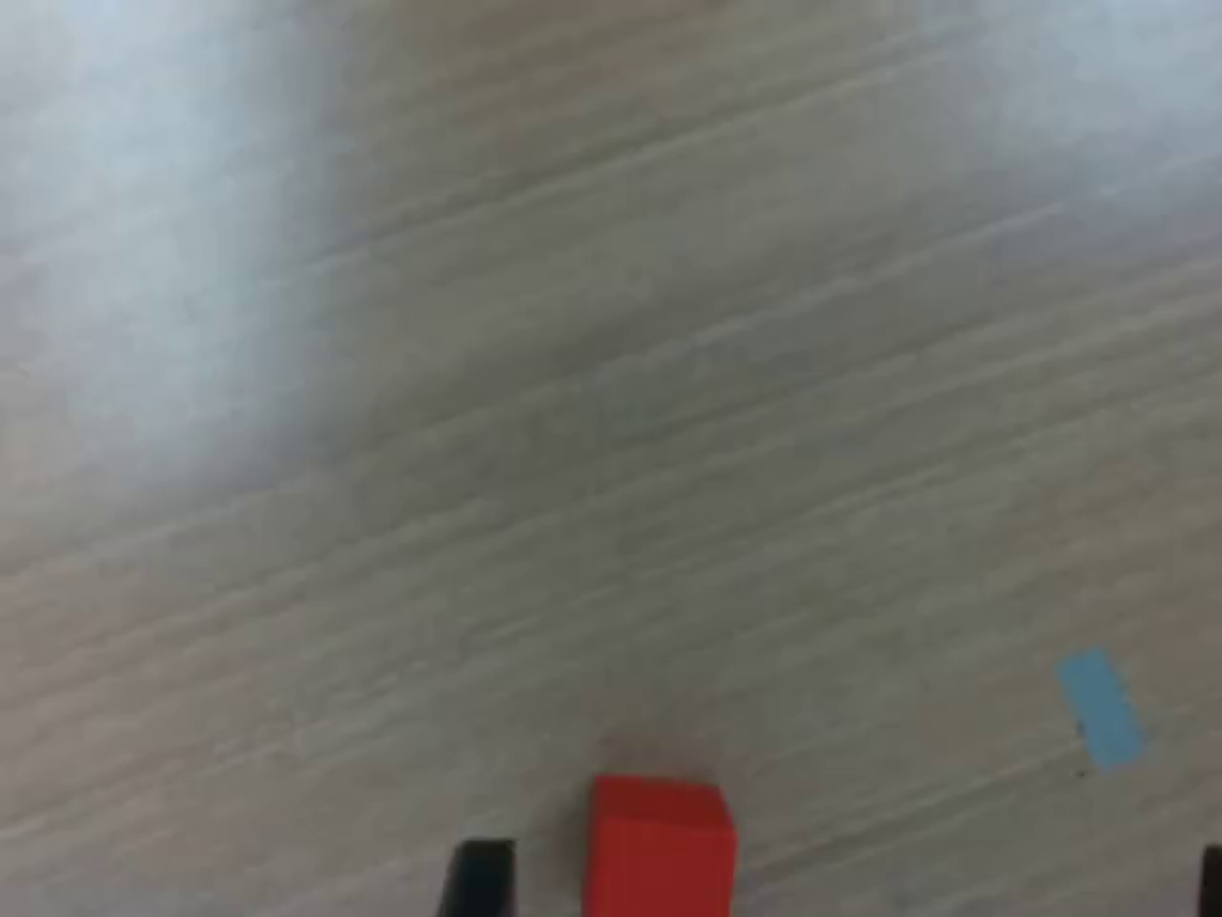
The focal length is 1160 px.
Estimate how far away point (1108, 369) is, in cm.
23.4
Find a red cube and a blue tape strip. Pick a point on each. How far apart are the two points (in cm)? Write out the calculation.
Red cube: at (663, 845), depth ≈ 20.5 cm
Blue tape strip: at (1093, 686), depth ≈ 23.5 cm
Difference across the image ≈ 9.0 cm
Depth difference = 23.5 - 20.5 = 3.0 cm
Total distance = sqrt(difference across the image^2 + depth difference^2) = sqrt(9.0^2 + 3.0^2) = 9.5 cm
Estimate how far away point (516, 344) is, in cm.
22.8
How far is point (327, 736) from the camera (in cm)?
22.8
